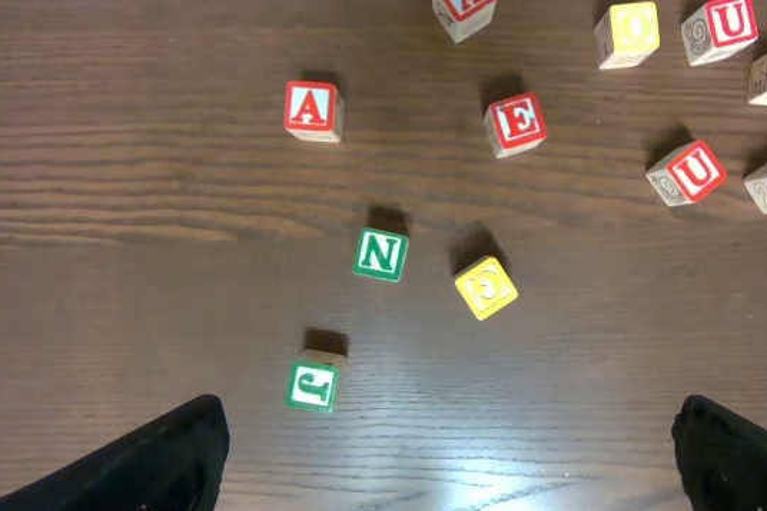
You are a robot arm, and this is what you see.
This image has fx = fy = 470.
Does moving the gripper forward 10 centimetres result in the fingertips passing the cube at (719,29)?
no
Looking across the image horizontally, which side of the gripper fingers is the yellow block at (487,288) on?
right
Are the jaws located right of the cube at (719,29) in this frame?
no
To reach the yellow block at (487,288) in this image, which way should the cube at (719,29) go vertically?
down
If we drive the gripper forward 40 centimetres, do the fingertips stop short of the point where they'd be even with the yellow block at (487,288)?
no
